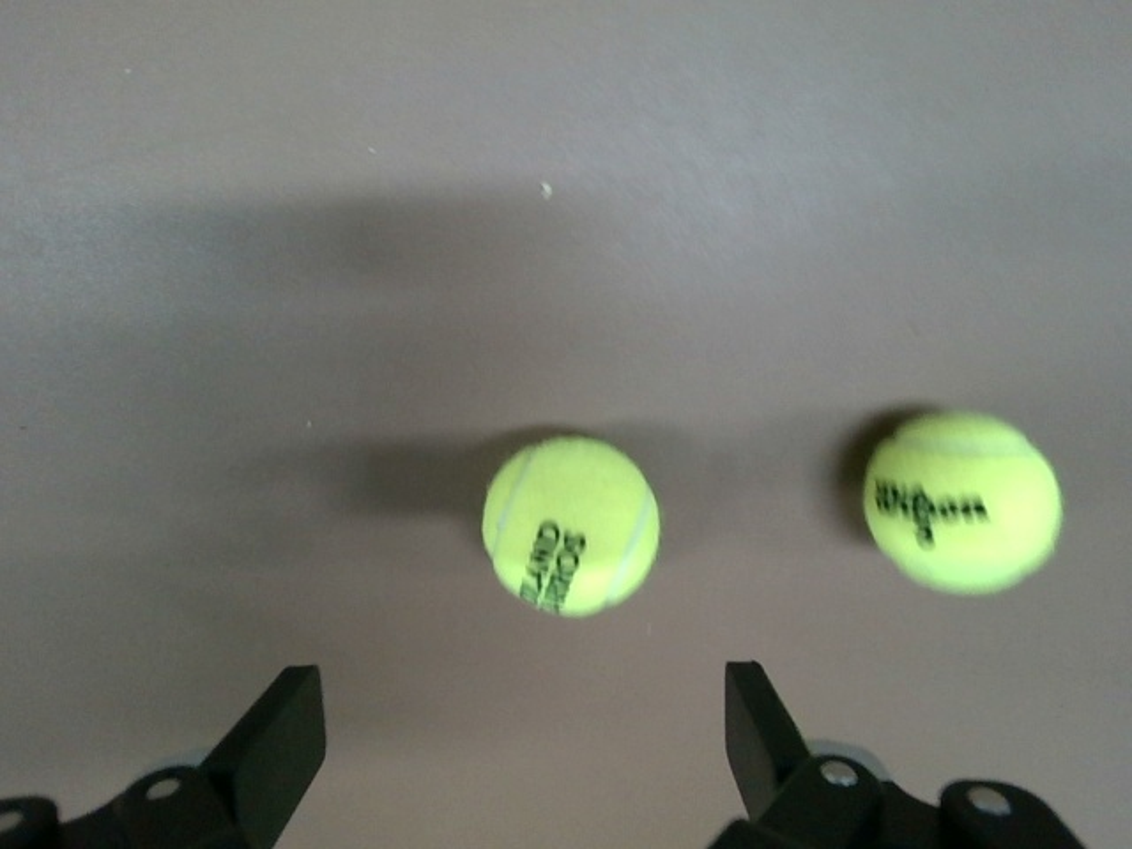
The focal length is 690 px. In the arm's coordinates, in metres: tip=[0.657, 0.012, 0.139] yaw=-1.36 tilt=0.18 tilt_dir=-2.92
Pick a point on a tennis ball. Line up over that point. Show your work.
Tennis ball: at (572, 513)
Going straight down, the gripper lands at: (535, 539)
Offset right in the picture ≈ 0.013 m
Offset up in the picture ≈ 0.008 m
Picture right, in the arm's axes = (cos(yaw), sin(yaw)) = (cos(-1.36), sin(-1.36)) = (0.209, -0.978)
Picture up, in the arm's axes = (-sin(yaw), cos(yaw)) = (0.978, 0.209)
Move = offset right × picture right + offset up × picture up = 0.013 × (0.209, -0.978) + 0.008 × (0.978, 0.209) = (0.011, -0.011) m
Goal = tip + move = (0.657, 0.012) + (0.011, -0.011) = (0.668, 0.001) m
Length of the move = √(0.011² + (-0.011)²) = 0.016 m
Already lined up (within 0.02 m)? 0.016 < 0.02, so yes
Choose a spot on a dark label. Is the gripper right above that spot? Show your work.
Dark label: at (897, 499)
Going straight down, the gripper lands at: (535, 539)
Offset right in the picture ≈ 0.133 m
Offset up in the picture ≈ 0.004 m
Picture right, in the arm's axes = (cos(yaw), sin(yaw)) = (cos(-1.36), sin(-1.36)) = (0.209, -0.978)
Picture up, in the arm's axes = (-sin(yaw), cos(yaw)) = (0.978, 0.209)
Move = offset right × picture right + offset up × picture up = 0.133 × (0.209, -0.978) + 0.004 × (0.978, 0.209) = (0.032, -0.129) m
Goal = tip + move = (0.657, 0.012) + (0.032, -0.129) = (0.689, -0.117) m
Length of the move = √(0.032² + (-0.129)²) = 0.133 m
Lined up (within 0.02 m)? 0.133 ≥ 0.02, so no
